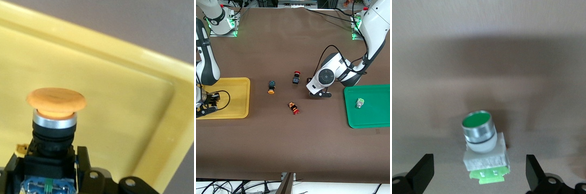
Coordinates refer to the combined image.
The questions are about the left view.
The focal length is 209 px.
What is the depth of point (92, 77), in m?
0.22
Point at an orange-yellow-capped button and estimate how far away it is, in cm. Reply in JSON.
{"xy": [56, 102], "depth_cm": 13.2}
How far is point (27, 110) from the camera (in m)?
0.23
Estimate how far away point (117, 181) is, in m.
0.26
